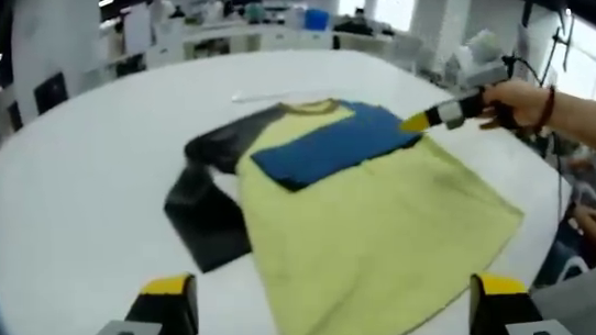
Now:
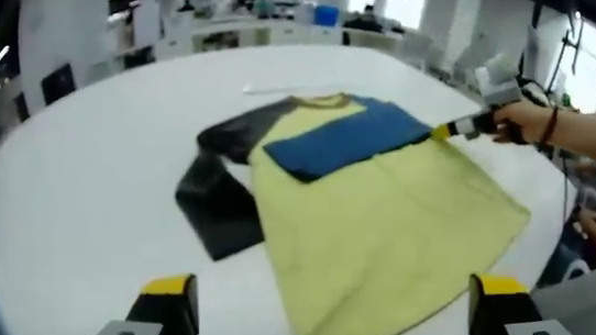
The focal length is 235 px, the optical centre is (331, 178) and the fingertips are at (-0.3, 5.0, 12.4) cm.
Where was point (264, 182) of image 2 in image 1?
[252, 192]
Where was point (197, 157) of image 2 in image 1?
[185, 168]
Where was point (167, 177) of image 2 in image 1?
[157, 187]
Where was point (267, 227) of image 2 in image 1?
[254, 237]
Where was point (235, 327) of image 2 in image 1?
out of view
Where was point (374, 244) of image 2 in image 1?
[364, 251]
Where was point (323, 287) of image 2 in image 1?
[313, 296]
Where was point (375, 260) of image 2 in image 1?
[365, 267]
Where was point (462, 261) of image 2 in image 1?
[455, 265]
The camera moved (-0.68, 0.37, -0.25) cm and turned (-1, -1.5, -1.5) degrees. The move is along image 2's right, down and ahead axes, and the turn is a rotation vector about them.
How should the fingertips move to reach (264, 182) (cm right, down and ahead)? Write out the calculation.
Same point in image 1: (252, 192)
Lens distortion: small
Corrected for the turn = (252, 192) rotated by (1, 1.5, 1.5) degrees = (259, 186)
Parallax in x = 259 - 264 = -5 px, too small to triangulate
Depth by eye: about 26.1 cm
Right of the camera: about -7.6 cm
Down from the camera: about 0.5 cm
Offset = (right, down, depth) - fingertips = (-7.6, 0.5, 26.1) - (-0.3, 5.0, 12.4) = (-7.3, -4.5, 13.7) cm
Would closing now pinch that exact spot? no
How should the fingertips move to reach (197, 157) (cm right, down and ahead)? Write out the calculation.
Same point in image 1: (185, 168)
Lens distortion: too large to triangulate
Depth by eye: about 28.1 cm
Right of the camera: about -18.2 cm
Down from the camera: about -2.9 cm
Offset = (right, down, depth) - fingertips = (-18.2, -2.9, 28.1) - (-0.3, 5.0, 12.4) = (-17.9, -7.9, 15.7) cm
Would closing now pinch that exact spot? no
